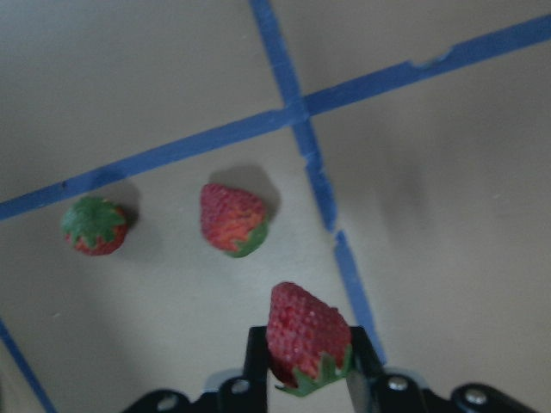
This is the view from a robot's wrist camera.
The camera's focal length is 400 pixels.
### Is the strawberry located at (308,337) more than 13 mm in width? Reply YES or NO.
YES

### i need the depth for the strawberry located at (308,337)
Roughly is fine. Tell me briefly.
About 126 mm.

